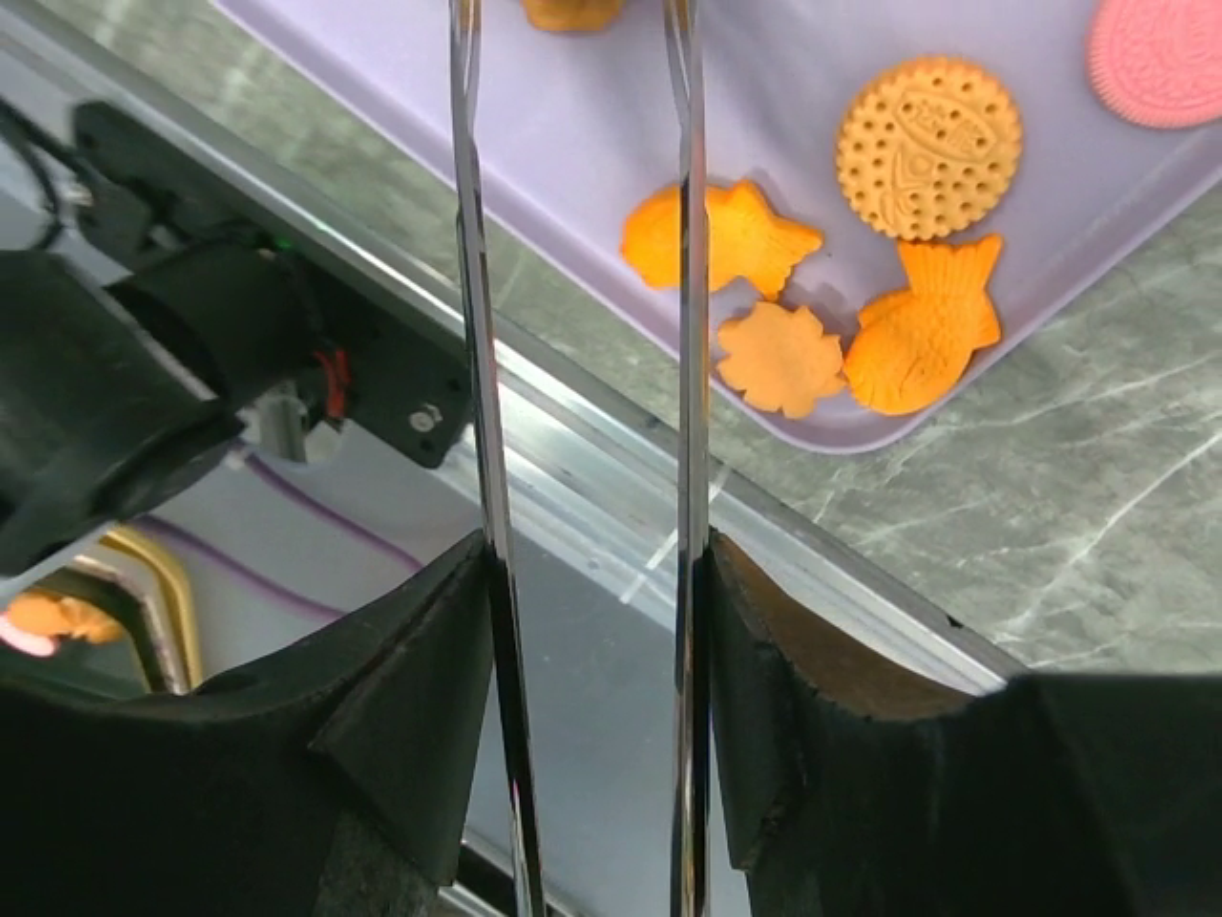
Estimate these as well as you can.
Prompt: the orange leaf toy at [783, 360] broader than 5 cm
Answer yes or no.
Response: No

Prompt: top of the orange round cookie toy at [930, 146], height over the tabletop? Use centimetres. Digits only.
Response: 1.7

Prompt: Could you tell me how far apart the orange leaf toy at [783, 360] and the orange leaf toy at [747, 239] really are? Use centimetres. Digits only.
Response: 4.2

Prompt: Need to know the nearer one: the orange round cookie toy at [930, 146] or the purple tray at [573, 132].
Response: orange round cookie toy

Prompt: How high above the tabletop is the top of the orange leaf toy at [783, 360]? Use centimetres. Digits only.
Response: 2.0

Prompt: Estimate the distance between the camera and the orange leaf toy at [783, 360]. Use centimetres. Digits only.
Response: 24.9

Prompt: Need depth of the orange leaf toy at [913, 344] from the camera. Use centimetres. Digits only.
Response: 22.9

